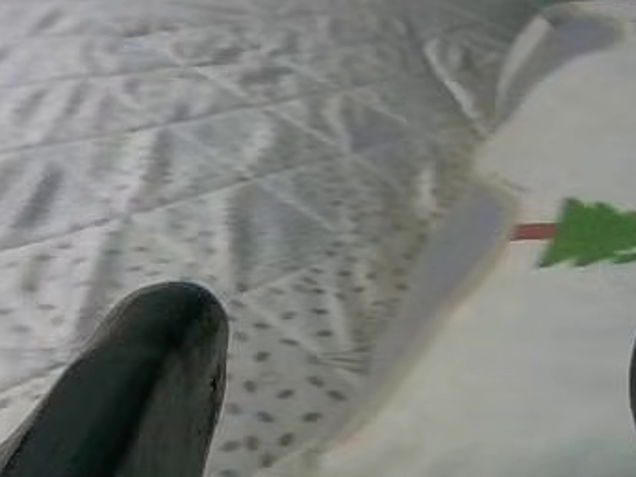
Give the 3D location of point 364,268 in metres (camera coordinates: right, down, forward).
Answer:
(0.029, 0.018, 0.470)

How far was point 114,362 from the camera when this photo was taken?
0.258 feet

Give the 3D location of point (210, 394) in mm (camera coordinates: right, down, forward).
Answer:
(-14, 20, 99)

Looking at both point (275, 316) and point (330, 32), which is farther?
point (330, 32)

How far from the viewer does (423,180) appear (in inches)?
23.14

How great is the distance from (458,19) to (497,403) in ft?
2.770

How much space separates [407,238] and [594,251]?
0.819 ft

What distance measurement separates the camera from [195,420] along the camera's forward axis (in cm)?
9.2

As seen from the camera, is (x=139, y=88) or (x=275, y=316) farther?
(x=139, y=88)

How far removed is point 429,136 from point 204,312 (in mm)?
587

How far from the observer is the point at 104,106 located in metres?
0.610

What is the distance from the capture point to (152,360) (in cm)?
8.0

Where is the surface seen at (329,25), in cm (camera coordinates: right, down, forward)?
(1.5, -24.1, 88.5)

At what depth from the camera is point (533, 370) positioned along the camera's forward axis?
0.235 metres

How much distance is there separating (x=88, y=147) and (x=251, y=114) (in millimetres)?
144

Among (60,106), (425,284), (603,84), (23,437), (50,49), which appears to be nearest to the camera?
(23,437)

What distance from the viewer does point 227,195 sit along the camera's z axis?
1.698 ft

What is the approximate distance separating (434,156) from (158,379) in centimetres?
56.8

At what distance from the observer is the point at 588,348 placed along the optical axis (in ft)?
0.762

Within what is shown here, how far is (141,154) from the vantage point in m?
0.549

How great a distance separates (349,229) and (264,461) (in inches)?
8.38

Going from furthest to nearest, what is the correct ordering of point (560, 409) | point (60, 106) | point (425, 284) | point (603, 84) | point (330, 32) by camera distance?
1. point (330, 32)
2. point (60, 106)
3. point (603, 84)
4. point (425, 284)
5. point (560, 409)

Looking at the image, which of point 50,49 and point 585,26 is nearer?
point 585,26
